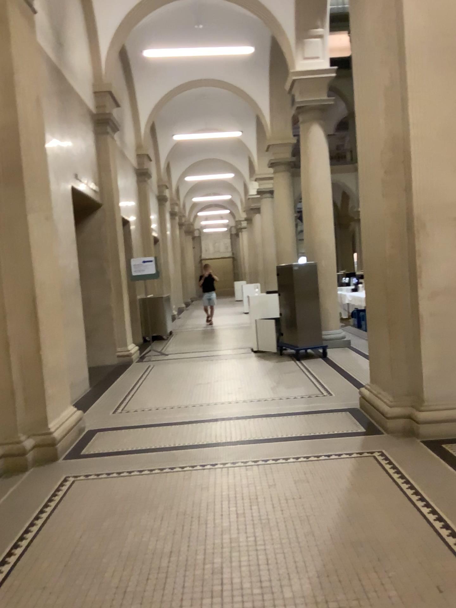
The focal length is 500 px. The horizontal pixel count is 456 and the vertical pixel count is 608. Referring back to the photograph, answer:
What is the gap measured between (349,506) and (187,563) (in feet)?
3.33

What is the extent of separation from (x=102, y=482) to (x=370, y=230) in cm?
294

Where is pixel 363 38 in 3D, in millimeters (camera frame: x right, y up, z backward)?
(1104, 2170, -4125)

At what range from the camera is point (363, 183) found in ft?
14.0

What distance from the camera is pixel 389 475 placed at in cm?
330

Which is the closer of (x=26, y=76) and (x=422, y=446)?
(x=422, y=446)

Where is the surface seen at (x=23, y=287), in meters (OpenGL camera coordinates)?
(-1.69, 0.12, -4.12)

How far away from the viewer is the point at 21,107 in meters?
4.20

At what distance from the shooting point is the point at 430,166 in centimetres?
386

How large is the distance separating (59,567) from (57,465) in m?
1.52

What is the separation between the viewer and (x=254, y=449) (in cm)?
397

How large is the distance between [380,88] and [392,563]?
11.3 feet

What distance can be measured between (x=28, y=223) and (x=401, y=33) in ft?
11.1

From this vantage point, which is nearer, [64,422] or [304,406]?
[64,422]

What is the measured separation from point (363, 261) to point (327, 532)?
2.51m

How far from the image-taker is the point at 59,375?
4.53 metres

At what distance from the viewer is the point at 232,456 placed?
386 centimetres

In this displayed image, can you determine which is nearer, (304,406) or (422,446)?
(422,446)

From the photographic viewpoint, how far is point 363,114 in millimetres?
4195

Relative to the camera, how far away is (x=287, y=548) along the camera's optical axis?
100 inches

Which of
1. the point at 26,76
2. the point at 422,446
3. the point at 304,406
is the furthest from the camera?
the point at 304,406

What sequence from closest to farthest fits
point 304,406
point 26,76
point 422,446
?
point 422,446
point 26,76
point 304,406

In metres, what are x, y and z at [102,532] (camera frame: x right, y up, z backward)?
(-0.72, -1.30, -2.85)
